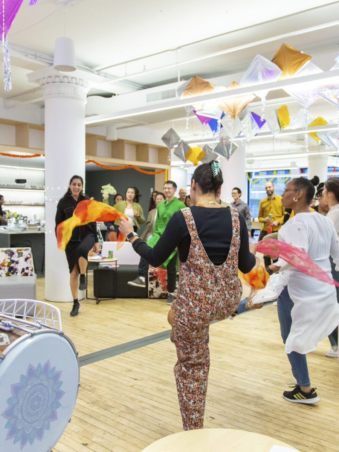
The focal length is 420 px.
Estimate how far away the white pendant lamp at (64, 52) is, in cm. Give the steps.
Opposite edges: (64, 37), (64, 71)
Real size ≈ 37.9 cm
Apparent size = 71 − 37 = 34 px
Distance from the camera = focal length × real size / apparent size = 420 × 37.9 / 34 = 468.2 cm
